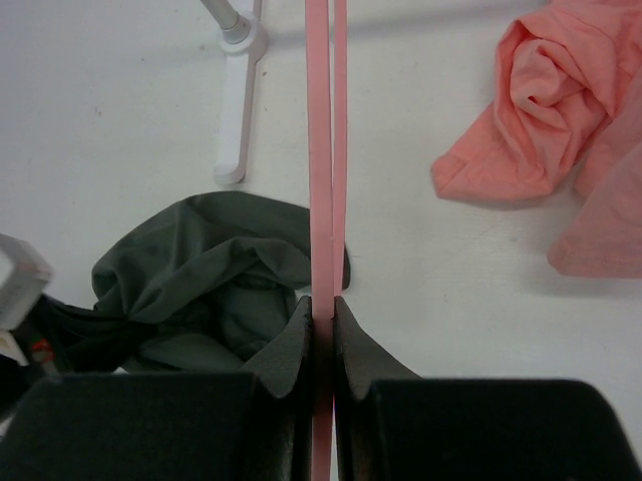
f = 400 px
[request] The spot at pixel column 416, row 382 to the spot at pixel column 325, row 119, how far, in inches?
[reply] ~3.6 inches
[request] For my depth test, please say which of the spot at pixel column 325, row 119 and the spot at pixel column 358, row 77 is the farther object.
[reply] The spot at pixel column 358, row 77 is further away.
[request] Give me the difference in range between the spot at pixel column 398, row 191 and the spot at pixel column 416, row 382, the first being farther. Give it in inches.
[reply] The gap is 14.7 inches.
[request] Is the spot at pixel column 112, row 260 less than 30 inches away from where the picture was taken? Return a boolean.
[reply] true
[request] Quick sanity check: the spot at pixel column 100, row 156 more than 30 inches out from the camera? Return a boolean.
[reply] false
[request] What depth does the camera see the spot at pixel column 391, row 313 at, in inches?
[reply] Its depth is about 15.4 inches.
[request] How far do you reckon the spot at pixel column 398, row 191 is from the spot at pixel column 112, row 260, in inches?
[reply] It comes to 12.4 inches.
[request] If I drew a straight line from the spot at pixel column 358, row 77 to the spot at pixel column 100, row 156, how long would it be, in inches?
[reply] Around 14.7 inches, point to point.
